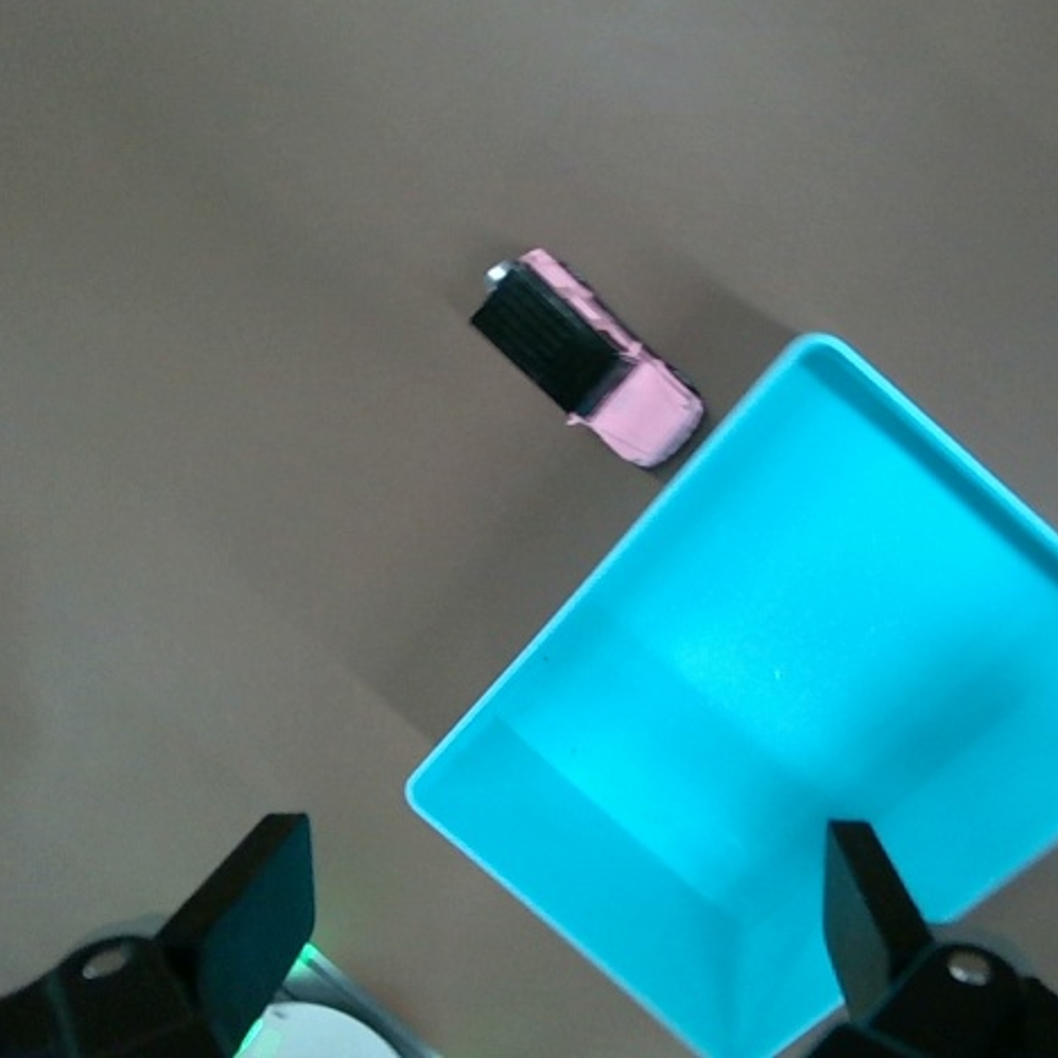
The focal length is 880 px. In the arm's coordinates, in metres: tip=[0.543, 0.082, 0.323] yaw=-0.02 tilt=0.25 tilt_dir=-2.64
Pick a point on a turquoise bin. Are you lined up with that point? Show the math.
Turquoise bin: pixel (837, 627)
Where the gripper would land: (732, 495)
Error right in the picture ≈ 0.056 m
Error up in the picture ≈ -0.071 m
Picture right, in the arm's axes = (cos(yaw), sin(yaw)) = (cos(-0.02), sin(-0.02)) = (1.000, -0.020)
Picture up, in the arm's axes = (-sin(yaw), cos(yaw)) = (0.020, 1.000)
Move = error right * picture right + error up * picture up = 0.056 * (1.000, -0.020) + (-0.071) * (0.020, 1.000) = (0.055, -0.072) m
Target = tip + move = (0.543, 0.082) + (0.055, -0.072) = (0.598, 0.010) m
Length of the move = sqrt(0.055^2 + (-0.072)^2) = 0.091 m
Lined up (within 0.02 m)? 0.091 >= 0.02, so no
